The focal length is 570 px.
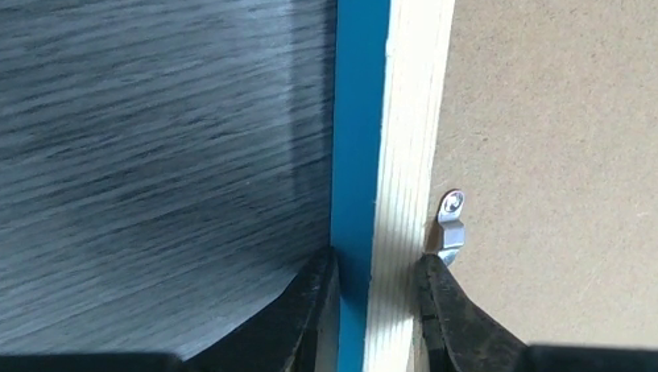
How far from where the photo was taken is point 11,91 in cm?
10.0

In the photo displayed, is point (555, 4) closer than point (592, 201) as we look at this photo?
Yes

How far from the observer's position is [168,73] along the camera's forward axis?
11.0 centimetres

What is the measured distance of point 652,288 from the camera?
0.24m

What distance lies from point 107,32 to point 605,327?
0.746ft

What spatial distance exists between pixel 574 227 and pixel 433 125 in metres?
0.09

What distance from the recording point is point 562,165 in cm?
17.0

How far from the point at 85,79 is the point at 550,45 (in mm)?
109

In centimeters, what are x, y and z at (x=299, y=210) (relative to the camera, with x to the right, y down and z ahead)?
(-0.7, 0.6, 14.0)

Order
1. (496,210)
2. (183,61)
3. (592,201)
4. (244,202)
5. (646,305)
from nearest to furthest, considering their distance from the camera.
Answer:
1. (183,61)
2. (244,202)
3. (496,210)
4. (592,201)
5. (646,305)

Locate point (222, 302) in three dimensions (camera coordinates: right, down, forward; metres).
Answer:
(-0.026, 0.028, 0.141)

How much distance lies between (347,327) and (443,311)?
0.200ft

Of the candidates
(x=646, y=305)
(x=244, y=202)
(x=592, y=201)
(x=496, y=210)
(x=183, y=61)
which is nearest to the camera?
(x=183, y=61)

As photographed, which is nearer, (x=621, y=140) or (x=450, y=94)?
(x=450, y=94)

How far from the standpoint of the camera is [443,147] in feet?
0.47

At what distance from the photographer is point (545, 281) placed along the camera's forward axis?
197mm

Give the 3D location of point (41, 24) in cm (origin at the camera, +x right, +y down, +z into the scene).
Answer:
(-4.7, -2.6, 9.8)

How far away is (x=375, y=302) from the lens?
14.5 centimetres

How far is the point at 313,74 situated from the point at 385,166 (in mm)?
26

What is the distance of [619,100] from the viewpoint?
16.8 cm

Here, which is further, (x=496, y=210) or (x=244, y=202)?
(x=496, y=210)

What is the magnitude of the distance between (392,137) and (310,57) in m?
0.03

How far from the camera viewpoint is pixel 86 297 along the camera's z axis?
0.407 feet
